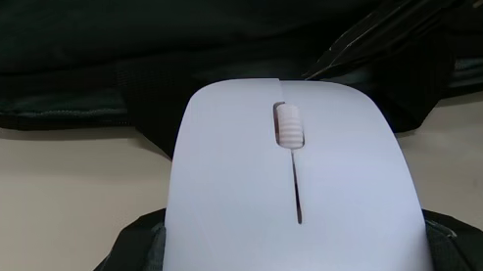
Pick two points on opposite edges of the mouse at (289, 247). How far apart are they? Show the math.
Physical span ≈ 5.5 cm
Opposite edges: (166, 247), (427, 247)
Span in the image = 427 - 166 = 261 px
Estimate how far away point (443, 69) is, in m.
0.176
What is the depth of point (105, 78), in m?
0.194
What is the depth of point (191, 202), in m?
0.085
